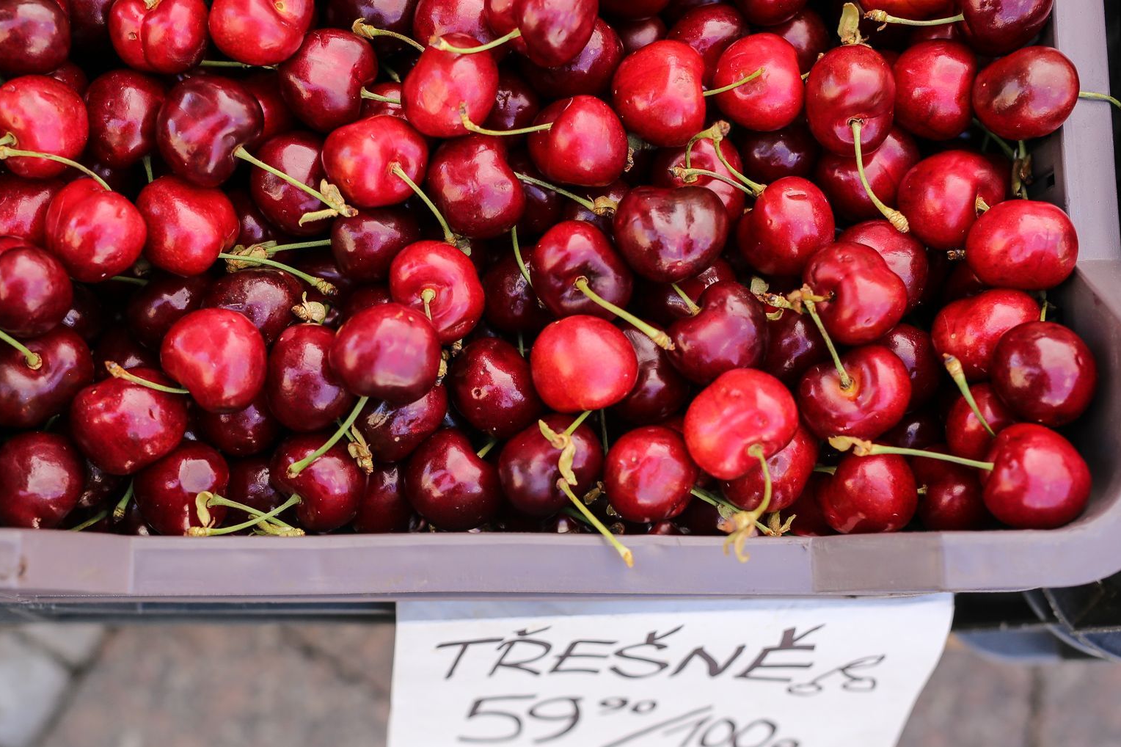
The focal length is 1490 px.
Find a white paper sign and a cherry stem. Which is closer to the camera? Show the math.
White paper sign: at (666, 695), depth ≈ 37.5 cm
Cherry stem: at (867, 185), depth ≈ 33.8 cm
Comparison: 33.8 < 37.5
Closer to the camera: cherry stem
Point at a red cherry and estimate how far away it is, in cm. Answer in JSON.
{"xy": [739, 423], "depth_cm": 31.7}
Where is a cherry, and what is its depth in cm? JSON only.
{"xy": [128, 421], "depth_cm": 32.5}
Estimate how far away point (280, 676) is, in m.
0.524
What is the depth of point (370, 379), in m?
0.314
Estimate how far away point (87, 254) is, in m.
0.326
